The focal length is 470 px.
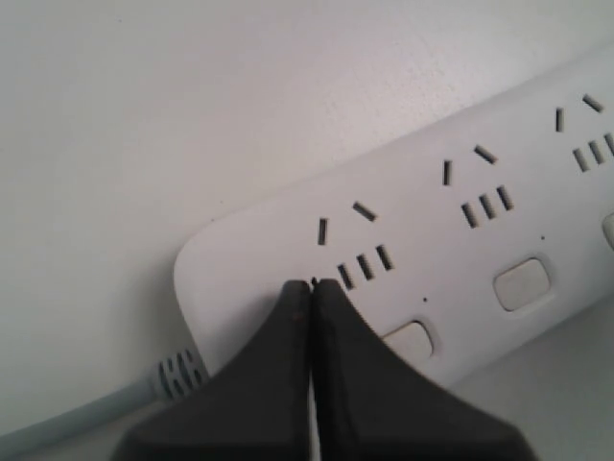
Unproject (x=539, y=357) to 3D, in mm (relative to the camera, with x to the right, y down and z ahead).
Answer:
(83, 53, 170)

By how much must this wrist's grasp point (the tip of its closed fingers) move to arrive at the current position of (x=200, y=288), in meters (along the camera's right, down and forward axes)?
(-0.030, -0.011, 0.007)

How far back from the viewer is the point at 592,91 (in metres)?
0.15

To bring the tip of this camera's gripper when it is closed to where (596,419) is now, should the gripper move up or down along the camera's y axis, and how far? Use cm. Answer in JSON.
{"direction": "down", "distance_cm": 4.4}

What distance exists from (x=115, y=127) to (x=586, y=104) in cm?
15.2

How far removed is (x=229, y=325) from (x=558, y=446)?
128mm

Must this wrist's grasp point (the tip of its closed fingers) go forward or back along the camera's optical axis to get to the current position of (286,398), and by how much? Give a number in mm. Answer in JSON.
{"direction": "back", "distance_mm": 54}

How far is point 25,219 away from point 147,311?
4.7 centimetres

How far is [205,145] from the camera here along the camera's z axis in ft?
0.52

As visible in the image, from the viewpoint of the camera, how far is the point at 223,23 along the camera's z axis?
16.3cm

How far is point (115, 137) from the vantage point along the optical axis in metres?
0.15

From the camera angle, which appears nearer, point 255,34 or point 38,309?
point 38,309

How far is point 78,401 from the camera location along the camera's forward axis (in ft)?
0.47

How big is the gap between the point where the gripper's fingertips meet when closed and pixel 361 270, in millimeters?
25

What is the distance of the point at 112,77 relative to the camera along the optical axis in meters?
0.15

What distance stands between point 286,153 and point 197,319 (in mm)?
64

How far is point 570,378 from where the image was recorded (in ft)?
0.56

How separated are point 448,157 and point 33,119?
130 millimetres

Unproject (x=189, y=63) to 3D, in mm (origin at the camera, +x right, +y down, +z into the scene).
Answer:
(-39, -49, 160)

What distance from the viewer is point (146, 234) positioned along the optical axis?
0.15 meters

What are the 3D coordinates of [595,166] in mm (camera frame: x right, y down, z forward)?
(92, -13, 151)

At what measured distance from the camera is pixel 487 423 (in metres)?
0.06

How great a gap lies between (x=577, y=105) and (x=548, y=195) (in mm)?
32

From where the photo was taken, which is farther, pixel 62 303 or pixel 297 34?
pixel 297 34
